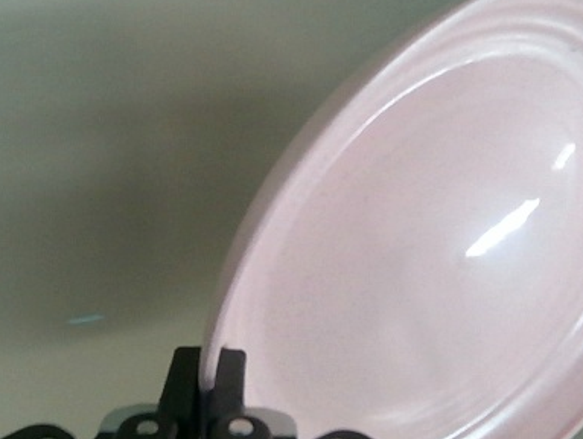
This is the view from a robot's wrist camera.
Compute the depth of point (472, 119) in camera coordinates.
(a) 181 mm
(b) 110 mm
a
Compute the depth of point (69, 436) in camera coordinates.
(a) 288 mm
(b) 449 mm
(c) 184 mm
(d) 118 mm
d
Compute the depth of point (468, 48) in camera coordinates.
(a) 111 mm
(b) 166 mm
b
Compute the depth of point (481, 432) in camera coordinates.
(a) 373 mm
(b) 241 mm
b
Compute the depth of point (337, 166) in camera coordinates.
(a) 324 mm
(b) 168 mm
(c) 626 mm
b
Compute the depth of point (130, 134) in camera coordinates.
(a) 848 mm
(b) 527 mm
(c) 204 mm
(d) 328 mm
d
